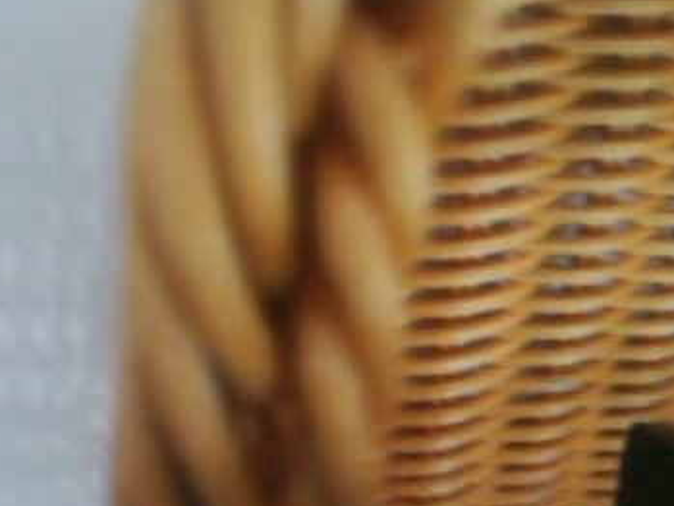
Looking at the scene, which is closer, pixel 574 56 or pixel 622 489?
pixel 622 489

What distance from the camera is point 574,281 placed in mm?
175

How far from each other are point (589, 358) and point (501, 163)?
1.87 inches

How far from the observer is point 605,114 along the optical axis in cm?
16.2

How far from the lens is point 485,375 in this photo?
0.581 feet

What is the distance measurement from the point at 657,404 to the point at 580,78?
74 millimetres

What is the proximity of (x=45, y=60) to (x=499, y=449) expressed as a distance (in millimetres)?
106

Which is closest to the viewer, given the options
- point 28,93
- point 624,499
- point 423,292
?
point 624,499

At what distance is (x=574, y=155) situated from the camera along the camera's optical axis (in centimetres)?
16.3

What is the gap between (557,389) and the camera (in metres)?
0.186

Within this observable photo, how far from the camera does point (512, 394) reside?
0.182 meters

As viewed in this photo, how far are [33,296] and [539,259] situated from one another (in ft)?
0.276

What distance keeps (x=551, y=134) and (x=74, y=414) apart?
9.4 centimetres

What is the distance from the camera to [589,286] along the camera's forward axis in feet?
0.582

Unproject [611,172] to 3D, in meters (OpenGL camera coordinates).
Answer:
(0.045, 0.013, -0.168)

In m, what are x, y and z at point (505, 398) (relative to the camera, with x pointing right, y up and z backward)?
(0.030, -0.026, -0.181)

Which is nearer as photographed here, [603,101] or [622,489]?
[622,489]

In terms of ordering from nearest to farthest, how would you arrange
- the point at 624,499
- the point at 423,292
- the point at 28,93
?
1. the point at 624,499
2. the point at 28,93
3. the point at 423,292

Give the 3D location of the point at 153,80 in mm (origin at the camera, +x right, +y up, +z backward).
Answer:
(-27, 25, -146)

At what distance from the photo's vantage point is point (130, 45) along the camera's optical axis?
14.7 cm

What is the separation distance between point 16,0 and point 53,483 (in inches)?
3.44

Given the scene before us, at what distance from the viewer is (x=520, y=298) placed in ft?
0.565

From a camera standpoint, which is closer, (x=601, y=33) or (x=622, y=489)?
(x=622, y=489)
